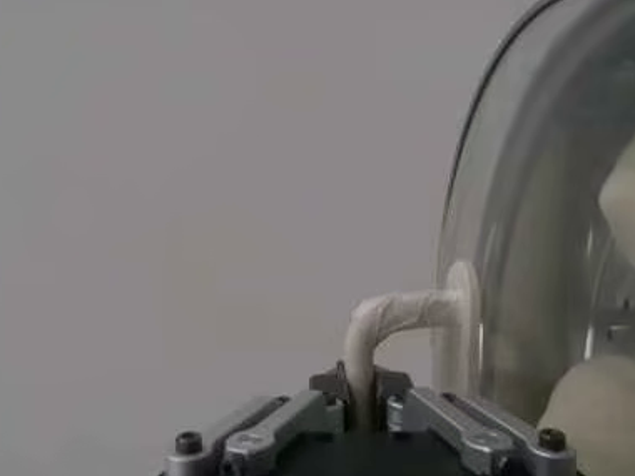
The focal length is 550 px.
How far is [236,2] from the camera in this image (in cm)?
61.2

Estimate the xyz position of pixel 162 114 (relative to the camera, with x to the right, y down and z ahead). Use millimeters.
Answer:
(-159, -127, 573)

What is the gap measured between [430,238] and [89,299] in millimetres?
349

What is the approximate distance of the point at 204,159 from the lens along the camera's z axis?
571 millimetres

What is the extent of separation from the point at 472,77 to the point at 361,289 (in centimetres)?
26.4

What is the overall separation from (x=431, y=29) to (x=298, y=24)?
0.148 metres

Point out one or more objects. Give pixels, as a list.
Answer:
- handle [393,324]

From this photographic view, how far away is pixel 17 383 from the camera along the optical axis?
0.533 meters

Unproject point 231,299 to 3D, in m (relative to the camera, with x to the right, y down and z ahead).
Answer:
(-0.085, 0.062, 0.550)

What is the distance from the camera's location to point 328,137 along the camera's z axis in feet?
1.921

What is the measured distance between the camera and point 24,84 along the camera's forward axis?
22.42 inches

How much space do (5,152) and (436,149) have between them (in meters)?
0.442

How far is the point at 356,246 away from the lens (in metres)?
0.562

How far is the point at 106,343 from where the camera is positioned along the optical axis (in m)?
0.537

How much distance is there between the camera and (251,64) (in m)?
0.599
